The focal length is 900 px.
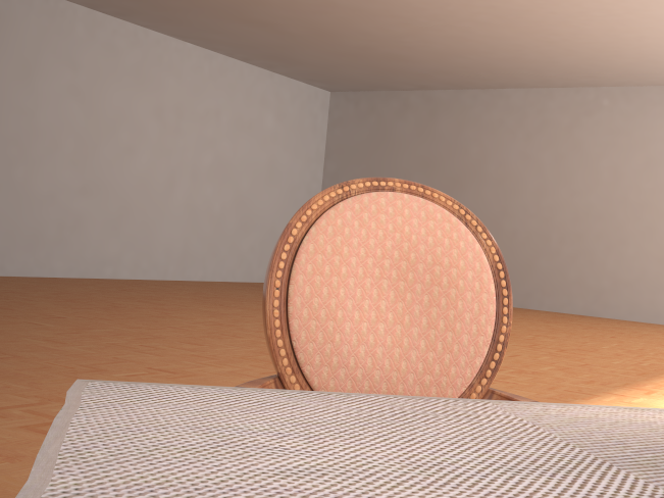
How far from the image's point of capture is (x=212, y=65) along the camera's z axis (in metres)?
15.8

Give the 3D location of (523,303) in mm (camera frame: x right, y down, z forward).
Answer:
(3458, 984, 16167)

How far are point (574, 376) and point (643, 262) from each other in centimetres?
895

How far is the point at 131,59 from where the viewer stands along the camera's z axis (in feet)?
46.9

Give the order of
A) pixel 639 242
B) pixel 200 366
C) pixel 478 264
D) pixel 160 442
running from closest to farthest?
pixel 160 442, pixel 478 264, pixel 200 366, pixel 639 242

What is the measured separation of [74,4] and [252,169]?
4.72 m

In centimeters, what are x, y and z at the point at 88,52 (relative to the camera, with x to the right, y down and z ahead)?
(-361, -292, 1359)

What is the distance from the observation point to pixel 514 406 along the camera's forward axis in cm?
86

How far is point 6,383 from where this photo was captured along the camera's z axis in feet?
15.0

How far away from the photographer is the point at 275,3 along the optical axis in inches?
480

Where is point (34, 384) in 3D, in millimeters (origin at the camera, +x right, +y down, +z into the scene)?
(-1478, 671, 4597)

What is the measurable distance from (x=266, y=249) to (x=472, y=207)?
4.01 meters

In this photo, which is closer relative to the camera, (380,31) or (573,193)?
(380,31)

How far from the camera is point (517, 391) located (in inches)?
225

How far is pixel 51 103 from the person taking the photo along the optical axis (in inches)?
517

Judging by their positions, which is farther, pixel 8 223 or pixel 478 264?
pixel 8 223

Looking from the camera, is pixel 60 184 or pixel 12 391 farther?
pixel 60 184

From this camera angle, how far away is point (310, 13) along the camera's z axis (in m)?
12.5

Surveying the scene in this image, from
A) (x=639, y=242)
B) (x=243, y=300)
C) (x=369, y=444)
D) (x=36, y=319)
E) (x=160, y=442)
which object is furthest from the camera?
(x=639, y=242)

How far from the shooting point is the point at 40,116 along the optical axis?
12994 millimetres

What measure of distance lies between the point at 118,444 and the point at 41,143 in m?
13.2

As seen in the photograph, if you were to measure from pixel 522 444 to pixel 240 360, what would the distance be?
18.0 ft

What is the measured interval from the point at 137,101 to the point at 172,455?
568 inches
